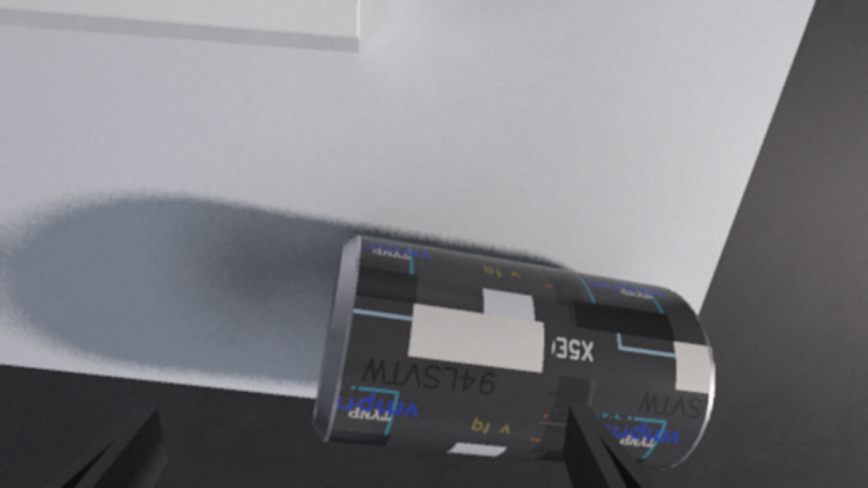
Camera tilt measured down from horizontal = 72 deg
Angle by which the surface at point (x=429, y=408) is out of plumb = 84 deg
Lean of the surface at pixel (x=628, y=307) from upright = 26 deg
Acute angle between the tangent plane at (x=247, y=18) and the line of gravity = 90 deg
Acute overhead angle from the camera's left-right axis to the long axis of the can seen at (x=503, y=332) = 12 deg
